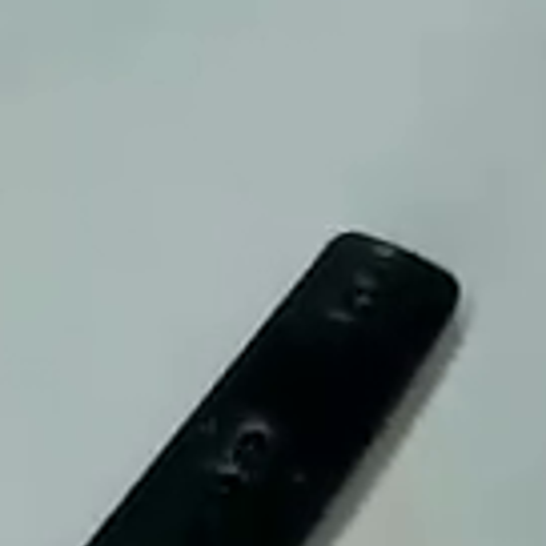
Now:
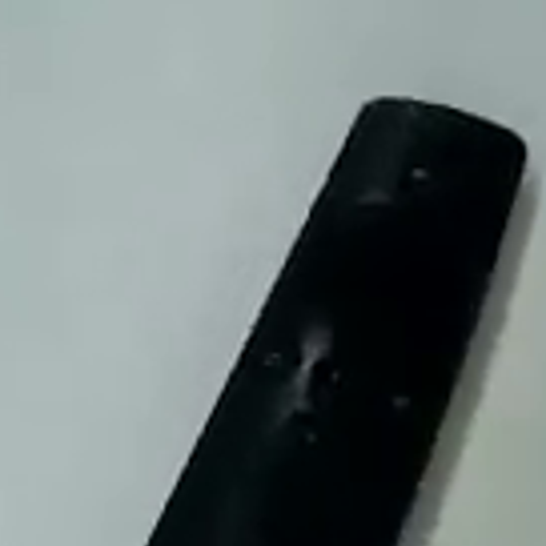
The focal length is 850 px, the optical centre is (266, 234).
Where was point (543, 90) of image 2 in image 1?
[512, 228]
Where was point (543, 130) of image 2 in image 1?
[495, 274]
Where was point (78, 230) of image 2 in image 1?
[90, 295]
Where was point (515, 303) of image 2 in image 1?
[428, 417]
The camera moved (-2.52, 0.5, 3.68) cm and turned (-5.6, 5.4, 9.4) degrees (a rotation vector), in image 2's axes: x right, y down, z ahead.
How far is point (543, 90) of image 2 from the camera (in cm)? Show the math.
Match in image 1: (512, 228)
Lens distortion: too large to triangulate
Estimated depth ≈ 19.7 cm
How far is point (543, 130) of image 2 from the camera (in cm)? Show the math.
Match in image 1: (495, 274)
Lens distortion: too large to triangulate
Estimated depth ≈ 19.1 cm
